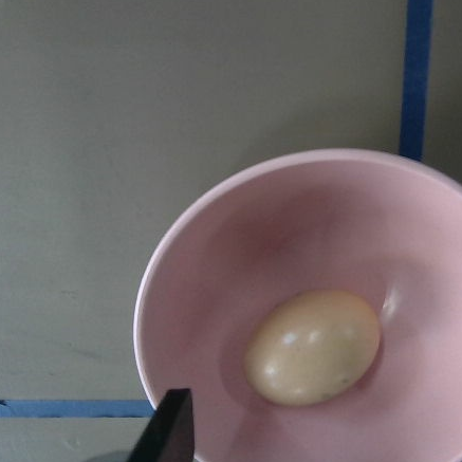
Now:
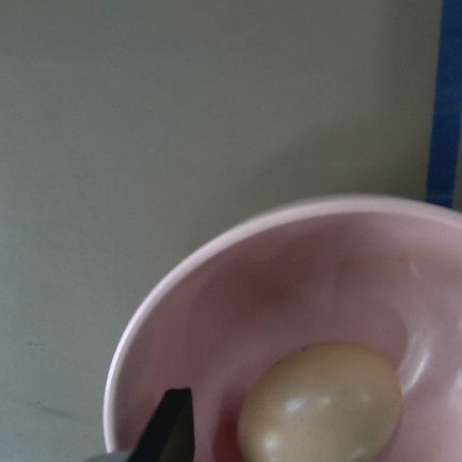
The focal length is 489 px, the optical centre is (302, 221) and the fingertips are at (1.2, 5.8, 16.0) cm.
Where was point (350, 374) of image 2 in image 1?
[336, 311]
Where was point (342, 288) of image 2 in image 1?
[329, 241]
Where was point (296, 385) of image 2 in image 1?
[292, 323]
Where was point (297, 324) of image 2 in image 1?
[292, 273]
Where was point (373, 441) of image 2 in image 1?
[357, 365]
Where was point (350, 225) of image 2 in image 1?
[334, 179]
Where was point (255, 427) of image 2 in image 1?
[258, 356]
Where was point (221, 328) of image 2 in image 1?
[228, 274]
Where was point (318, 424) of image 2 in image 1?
[311, 353]
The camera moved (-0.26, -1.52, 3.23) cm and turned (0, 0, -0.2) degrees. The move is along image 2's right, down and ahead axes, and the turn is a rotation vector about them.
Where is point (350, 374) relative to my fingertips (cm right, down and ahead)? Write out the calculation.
In image 1: (336, 311)
Lens distortion: small
Without the rotation = (336, 311) rotated by (0, 0, 0.2) degrees = (336, 311)
Shift in y = 311 − 374 = -63 px
Pixels from centre = 311 − 221 = 90 px
Depth = (focal length × move down − pixels from centre × move ahead) ÷ shift = (489 × (-1.52) − 90 × 3.23) ÷ (-63) = (-743.28 − 290.7) ÷ (-63) = -1033.98 ÷ (-63) = 16.4 cm
Right of the camera = (x − centre x) × depth ÷ focal length = (350 − 302) × 16.4 ÷ 489 = 1.6 cm
Down from the camera = (y − centre y) × depth ÷ focal length = (374 − 221) × 16.4 ÷ 489 = 5.1 cm
From the fingertips = (right, down, depth) − fingertips = (1.6, 5.1, 16.4) − (1.2, 5.8, 16.0) = (0.4, -0.7, 0.4) cm
Would the fingertips close on that exact spot? yes
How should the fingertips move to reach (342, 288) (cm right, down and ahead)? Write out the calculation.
In image 1: (329, 241)
Lens distortion: small
Without the rotation = (329, 241) rotated by (0, 0, 0.2) degrees = (329, 241)
Shift in y = 241 − 288 = -47 px
Pixels from centre = 241 − 221 = 20 px
Depth = (focal length × move down − pixels from centre × move ahead) ÷ shift = (489 × (-1.52) − 20 × 3.23) ÷ (-47) = (-743.28 − 64.6) ÷ (-47) = -807.88 ÷ (-47) = 17.2 cm
Right of the camera = (x − centre x) × depth ÷ focal length = (342 − 302) × 17.2 ÷ 489 = 1.4 cm
Down from the camera = (y − centre y) × depth ÷ focal length = (288 − 221) × 17.2 ÷ 489 = 2.4 cm
From the fingertips = (right, down, depth) − fingertips = (1.4, 2.4, 17.2) − (1.2, 5.8, 16.0) = (0.2, -3.4, 1.2) cm
Would the fingertips close on that exact spot? no
